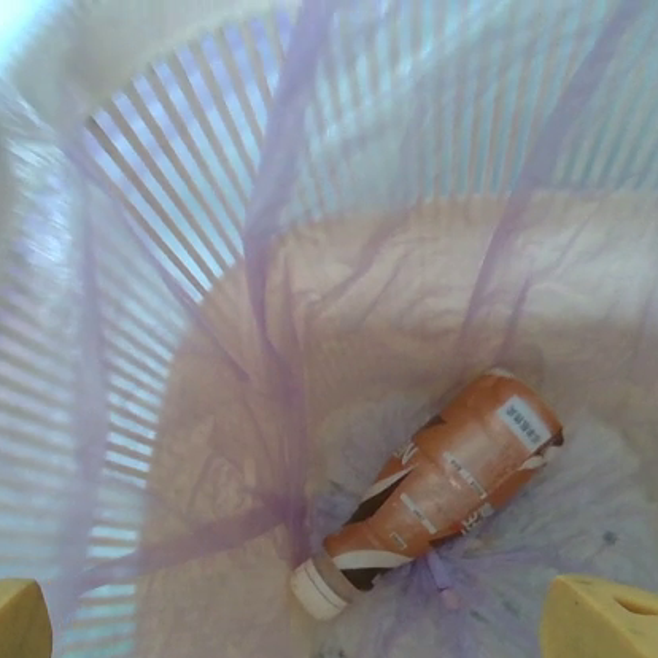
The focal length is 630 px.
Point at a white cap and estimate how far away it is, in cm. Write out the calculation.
Location: (323, 588)
Edges: (295, 569), (334, 615)
Span in pixels = √((334 − 295)² + (615 − 569)²) = 60 px
True span ≈ 3.2 cm
Distance from the camera = focal length × true span ÷ span in pixels = 630 × 3.2 ÷ 60 = 33.6 cm
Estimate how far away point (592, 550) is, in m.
0.346
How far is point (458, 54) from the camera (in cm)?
14.3
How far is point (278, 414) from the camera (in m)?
0.300
